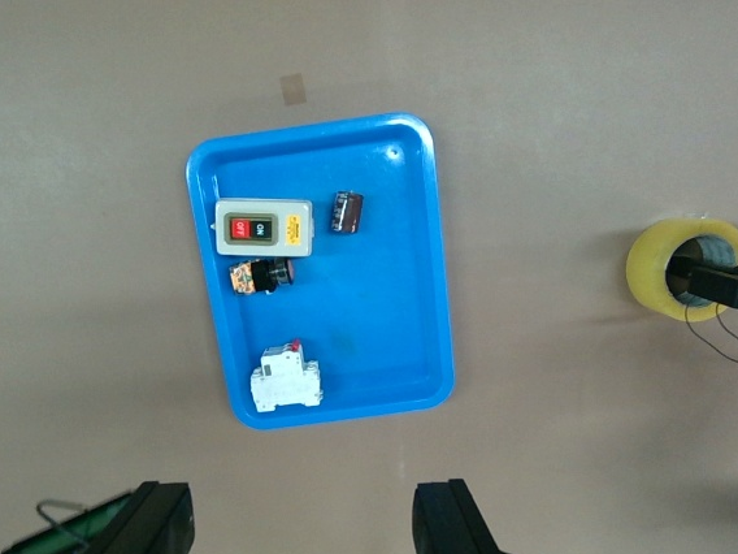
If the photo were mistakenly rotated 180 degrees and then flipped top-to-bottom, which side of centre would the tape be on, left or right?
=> left
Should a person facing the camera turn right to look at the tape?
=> no
